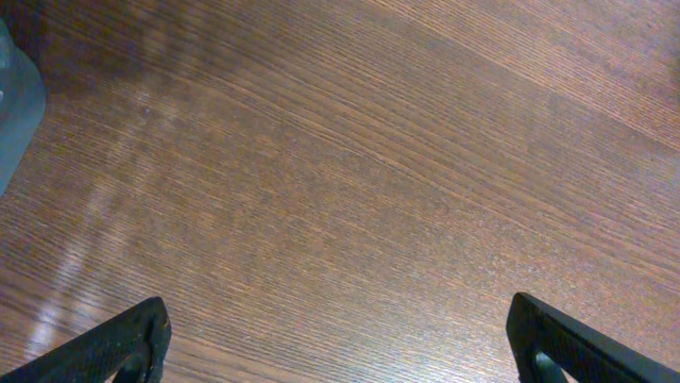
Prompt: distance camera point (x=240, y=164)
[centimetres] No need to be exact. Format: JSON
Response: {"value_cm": 22}

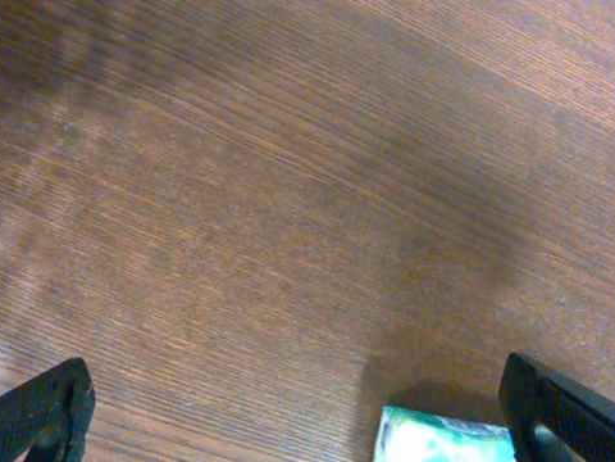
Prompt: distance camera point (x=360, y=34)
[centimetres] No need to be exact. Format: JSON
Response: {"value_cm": 24}

